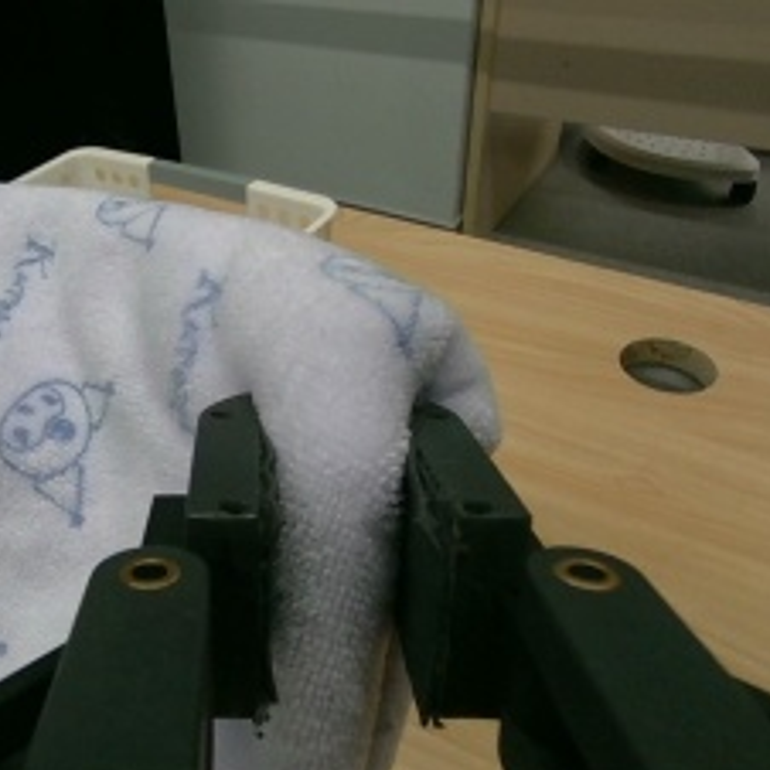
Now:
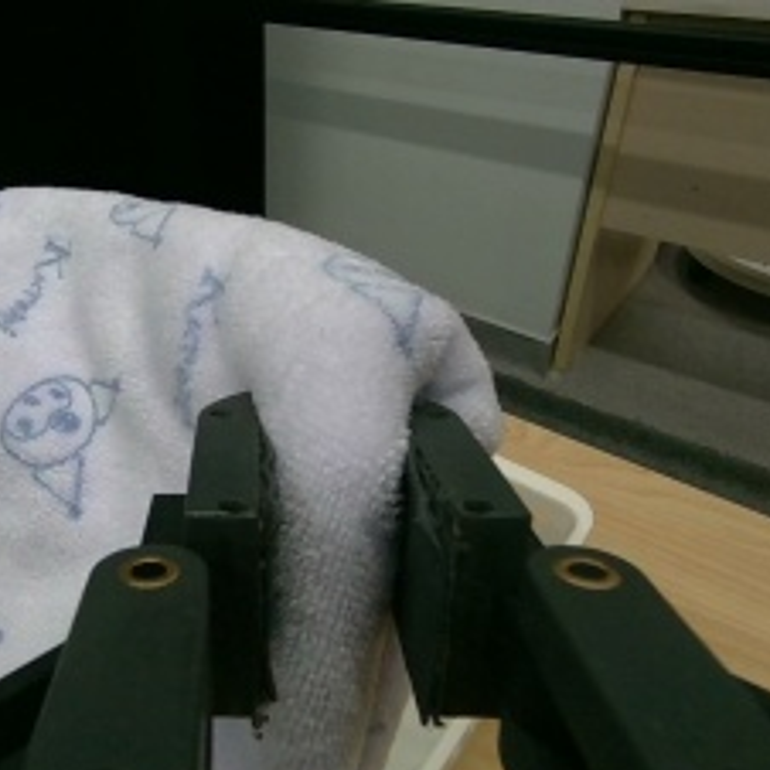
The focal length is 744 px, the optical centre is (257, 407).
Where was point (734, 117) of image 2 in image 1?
out of view
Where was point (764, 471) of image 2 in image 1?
hidden
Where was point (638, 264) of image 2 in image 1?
[540, 156]
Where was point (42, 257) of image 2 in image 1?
moved
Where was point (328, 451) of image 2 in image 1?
moved
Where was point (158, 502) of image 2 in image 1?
on the gripper
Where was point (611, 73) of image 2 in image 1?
out of view
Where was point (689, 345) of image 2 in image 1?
[586, 225]
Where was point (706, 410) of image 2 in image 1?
hidden
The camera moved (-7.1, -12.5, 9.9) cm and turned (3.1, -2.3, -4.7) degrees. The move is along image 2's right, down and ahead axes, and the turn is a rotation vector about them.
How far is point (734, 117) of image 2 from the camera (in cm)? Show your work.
In image 1: out of view, so can't triangulate
Estimated depth ≈ 109.4 cm
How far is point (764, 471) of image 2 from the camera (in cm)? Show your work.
In image 1: hidden, so can't triangulate
Estimated depth ≈ 125.1 cm
